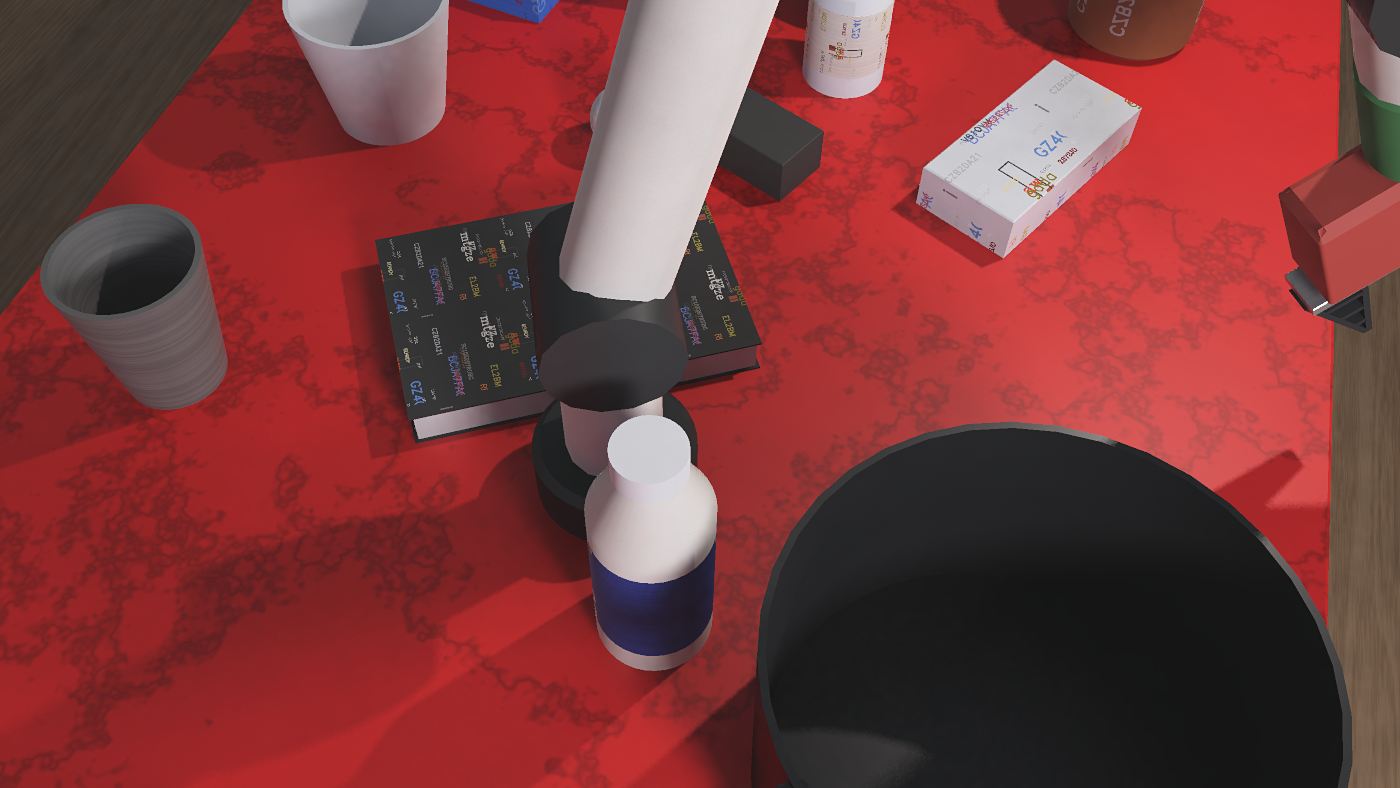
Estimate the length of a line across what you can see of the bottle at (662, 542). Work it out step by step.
True size ≈ 4.9 cm
Endpoints: (587, 540), (715, 545)
Size in pixels = √((715 - 587)² + (545 - 540)²) = 128 px
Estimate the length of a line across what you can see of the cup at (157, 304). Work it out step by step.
True size ≈ 9.7 cm
Endpoints: (83, 219), (222, 378)
Size in pixels = √((222 - 83)² + (378 - 219)²) = 211 px
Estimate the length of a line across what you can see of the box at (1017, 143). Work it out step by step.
True size ≈ 6.5 cm
Endpoints: (990, 113), (1068, 198)
Size in pixels = √((1068 - 990)² + (198 - 113)²) = 115 px
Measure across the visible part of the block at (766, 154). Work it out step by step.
True size ≈ 4.5 cm
Endpoints: (750, 183), (791, 112)
Size in pixels = √((791 - 750)² + (183 - 112)²) = 82 px
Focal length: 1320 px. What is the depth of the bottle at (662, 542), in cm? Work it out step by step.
Depth = focal length × true size / size in pixels = 1320 × 4.9 / 128 = 50.5 cm
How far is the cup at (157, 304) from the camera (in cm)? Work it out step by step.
Depth = focal length × true size / size in pixels = 1320 × 9.7 / 211 = 60.7 cm
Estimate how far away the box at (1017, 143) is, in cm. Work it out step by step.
Depth = focal length × true size / size in pixels = 1320 × 6.5 / 115 = 74.6 cm
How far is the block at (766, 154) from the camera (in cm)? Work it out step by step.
Depth = focal length × true size / size in pixels = 1320 × 4.5 / 82 = 72.4 cm
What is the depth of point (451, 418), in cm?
63.1
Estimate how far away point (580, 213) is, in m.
0.472
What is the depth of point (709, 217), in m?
0.700
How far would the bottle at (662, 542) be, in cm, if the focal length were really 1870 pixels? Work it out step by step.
Depth = focal length × true size / size in pixels = 1870 × 4.9 / 128 = 71.6 cm
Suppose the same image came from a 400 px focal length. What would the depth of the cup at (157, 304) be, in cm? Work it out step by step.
Depth = focal length × true size / size in pixels = 400 × 9.7 / 211 = 18.4 cm
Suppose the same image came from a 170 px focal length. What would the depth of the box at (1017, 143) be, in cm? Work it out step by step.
Depth = focal length × true size / size in pixels = 170 × 6.5 / 115 = 9.6 cm
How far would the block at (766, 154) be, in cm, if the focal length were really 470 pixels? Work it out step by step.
Depth = focal length × true size / size in pixels = 470 × 4.5 / 82 = 25.8 cm
